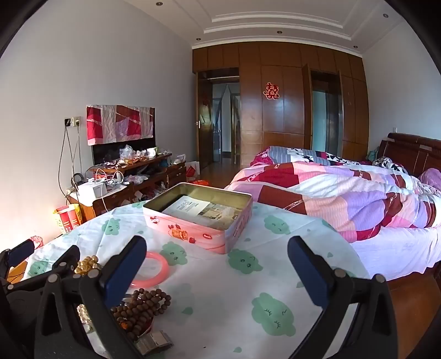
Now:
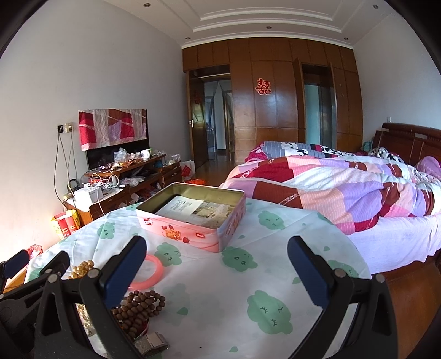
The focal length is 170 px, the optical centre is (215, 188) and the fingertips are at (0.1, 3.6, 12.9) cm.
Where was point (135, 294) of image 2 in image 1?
[140, 292]
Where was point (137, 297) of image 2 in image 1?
[142, 294]
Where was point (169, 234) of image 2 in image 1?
[175, 234]
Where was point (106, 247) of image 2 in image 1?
[110, 243]
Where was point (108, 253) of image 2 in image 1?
[112, 249]
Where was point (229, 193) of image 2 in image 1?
[236, 196]
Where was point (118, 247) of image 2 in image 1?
[123, 244]
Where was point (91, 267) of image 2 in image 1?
[94, 263]
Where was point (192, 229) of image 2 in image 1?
[199, 230]
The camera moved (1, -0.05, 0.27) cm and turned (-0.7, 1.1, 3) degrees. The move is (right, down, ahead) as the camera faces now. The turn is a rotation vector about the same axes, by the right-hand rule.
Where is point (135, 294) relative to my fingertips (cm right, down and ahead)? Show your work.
Same point in image 1: (140, 292)
Lens distortion: too large to triangulate
Depth by eye ≈ 14.6 cm
Right of the camera ≈ -8.9 cm
Down from the camera ≈ 11.9 cm
From the fingertips = (right, down, depth) - fingertips = (-8.9, 11.9, 14.6) - (0.1, 3.6, 12.9) = (-9.0, 8.3, 1.7) cm
Between the fingers? no
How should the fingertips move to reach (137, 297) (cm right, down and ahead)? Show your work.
Same point in image 1: (142, 294)
Lens distortion: too large to triangulate
Depth by eye ≈ 14.3 cm
Right of the camera ≈ -8.6 cm
Down from the camera ≈ 11.9 cm
From the fingertips = (right, down, depth) - fingertips = (-8.6, 11.9, 14.3) - (0.1, 3.6, 12.9) = (-8.7, 8.3, 1.4) cm
Between the fingers? no
